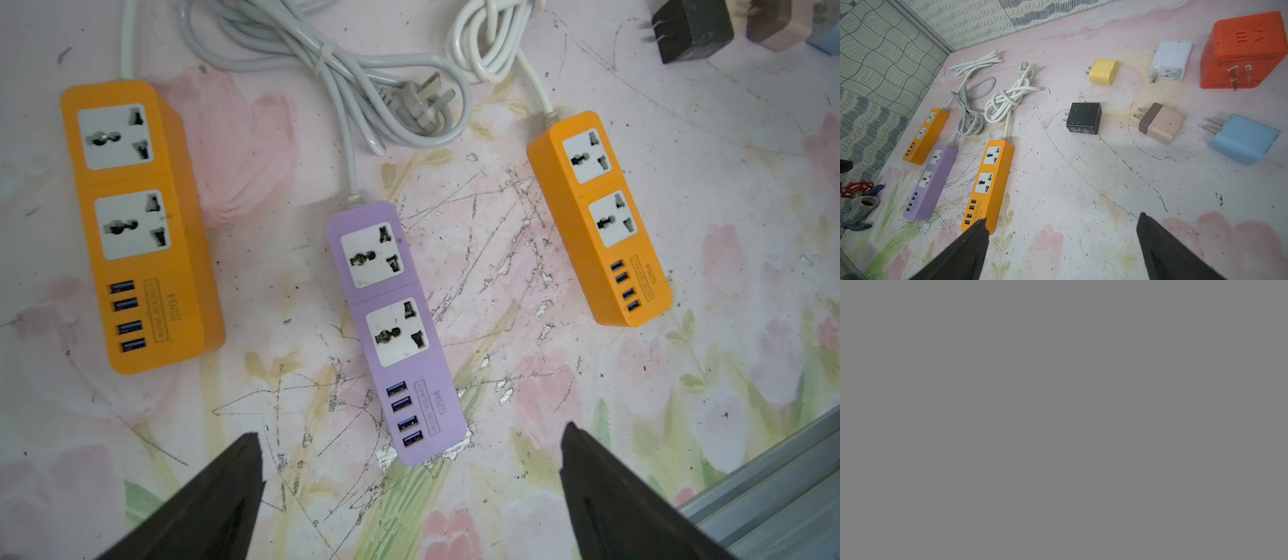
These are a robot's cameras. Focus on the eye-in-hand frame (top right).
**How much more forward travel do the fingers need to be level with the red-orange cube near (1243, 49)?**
about 145 millimeters

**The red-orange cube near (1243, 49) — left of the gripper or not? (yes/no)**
no

